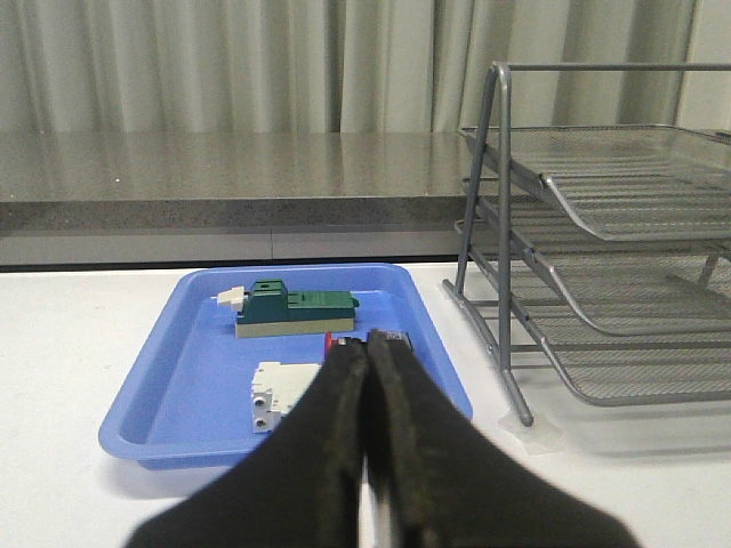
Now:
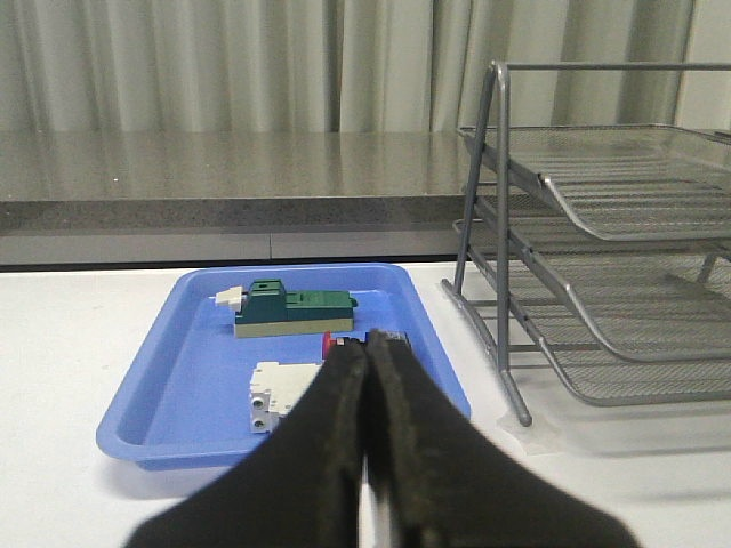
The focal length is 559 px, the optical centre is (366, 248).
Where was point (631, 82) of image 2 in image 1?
[631, 83]
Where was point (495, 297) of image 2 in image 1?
[496, 297]
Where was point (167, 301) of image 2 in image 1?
[169, 302]
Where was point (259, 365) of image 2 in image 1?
[261, 365]
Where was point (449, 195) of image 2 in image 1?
[450, 196]
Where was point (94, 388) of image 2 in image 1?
[96, 388]
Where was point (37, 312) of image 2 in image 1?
[39, 312]
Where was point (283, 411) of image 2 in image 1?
[285, 411]
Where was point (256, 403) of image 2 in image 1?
[258, 403]
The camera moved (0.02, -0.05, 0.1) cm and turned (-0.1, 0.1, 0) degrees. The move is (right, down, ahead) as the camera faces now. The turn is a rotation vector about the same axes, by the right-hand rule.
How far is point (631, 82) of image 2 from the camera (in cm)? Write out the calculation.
Match in image 1: (631, 83)
Lens distortion: small
With the camera's turn undone = (631, 83) rotated by (0.1, -0.1, 0) degrees = (630, 82)
Parallax in x = 630 − 631 = -1 px, too small to triangulate
Depth ≈ 148.0 cm
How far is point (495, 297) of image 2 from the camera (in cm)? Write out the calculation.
Match in image 1: (496, 297)
Lens distortion: small
With the camera's turn undone = (496, 297) rotated by (0.1, -0.1, 0) degrees = (495, 296)
Parallax in y = 296 − 297 = -1 px, too small to triangulate
Depth ≈ 64.8 cm
